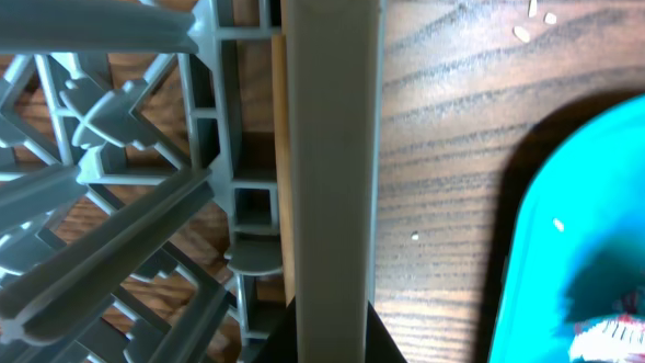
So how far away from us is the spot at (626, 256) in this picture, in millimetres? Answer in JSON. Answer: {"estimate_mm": 143}
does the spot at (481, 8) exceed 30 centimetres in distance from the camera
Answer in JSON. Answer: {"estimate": false}
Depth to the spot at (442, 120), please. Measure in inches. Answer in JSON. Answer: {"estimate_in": 5.4}
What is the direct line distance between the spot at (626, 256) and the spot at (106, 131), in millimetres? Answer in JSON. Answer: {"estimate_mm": 216}
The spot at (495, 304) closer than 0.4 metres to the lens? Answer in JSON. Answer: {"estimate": true}
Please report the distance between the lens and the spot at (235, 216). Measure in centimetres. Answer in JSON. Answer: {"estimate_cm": 14.9}
